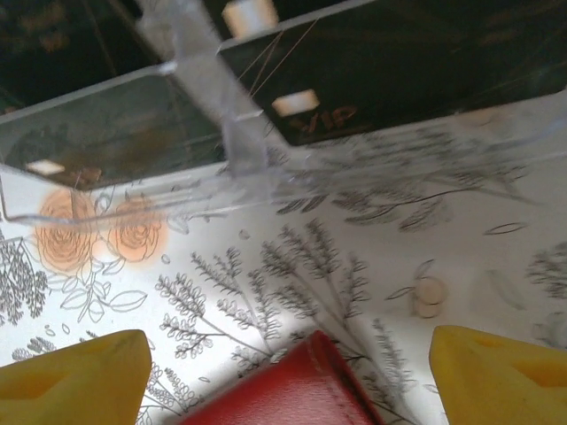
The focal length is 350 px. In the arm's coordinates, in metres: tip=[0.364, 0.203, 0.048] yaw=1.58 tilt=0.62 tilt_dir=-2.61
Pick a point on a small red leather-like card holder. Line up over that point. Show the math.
Small red leather-like card holder: pixel (292, 390)
Where the gripper would land: (319, 319)
Gap right in the picture ≈ -0.005 m
Gap up in the picture ≈ -0.019 m
Picture right, in the arm's axes = (cos(yaw), sin(yaw)) = (cos(1.58), sin(1.58)) = (-0.009, 1.000)
Picture up, in the arm's axes = (-sin(yaw), cos(yaw)) = (-1.000, -0.009)
Move = gap right * picture right + gap up * picture up = -0.005 * (-0.009, 1.000) + (-0.019) * (-1.000, -0.009) = (0.019, -0.005) m
Target = tip + move = (0.364, 0.203) + (0.019, -0.005) = (0.383, 0.198) m
Distance to move = sqrt(0.019^2 + (-0.005)^2) = 0.01965 m
Lined up to begin with (within 0.02 m)? 0.01965 < 0.02, so yes
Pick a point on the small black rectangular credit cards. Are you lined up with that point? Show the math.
Small black rectangular credit cards: pixel (407, 62)
Where the gripper would land: (319, 319)
Gap right in the picture ≈ 0.033 m
Gap up in the picture ≈ 0.072 m
Picture right, in the arm's axes = (cos(yaw), sin(yaw)) = (cos(1.58), sin(1.58)) = (-0.009, 1.000)
Picture up, in the arm's axes = (-sin(yaw), cos(yaw)) = (-1.000, -0.009)
Move = gap right * picture right + gap up * picture up = 0.033 * (-0.009, 1.000) + 0.072 * (-1.000, -0.009) = (-0.072, 0.032) m
Target = tip + move = (0.364, 0.203) + (-0.072, 0.032) = (0.292, 0.235) m
Distance to move = sqrt((-0.072)^2 + 0.032^2) = 0.079 m
Lined up (within 0.02 m)? 0.079 >= 0.02, so no
